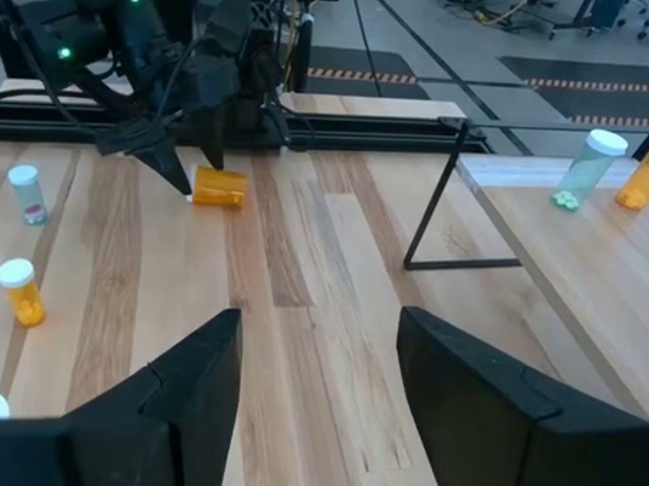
I need to know: is the spot at pixel 345,362 over 8 inches from the camera? (yes/no)
yes
What's the distance from my viewpoint to the spot at pixel 561,194? Roughly is fine.
Estimated at 16 inches.
Which is farther away in this picture, the spot at pixel 261,475 or the spot at pixel 458,93?
the spot at pixel 458,93
What's the 3D distance the spot at pixel 261,475 to the spot at pixel 549,121? Roughly is fine.
It's about 120 inches.
Is the spot at pixel 549,121 less than 73 inches from the camera? (yes/no)
no
The spot at pixel 104,46 vs the spot at pixel 624,63, which is nearer the lens?
It's the spot at pixel 104,46.
How far does the spot at pixel 458,93 sit from the spot at pixel 345,362? Roughly is fine.
Estimated: 115 inches.
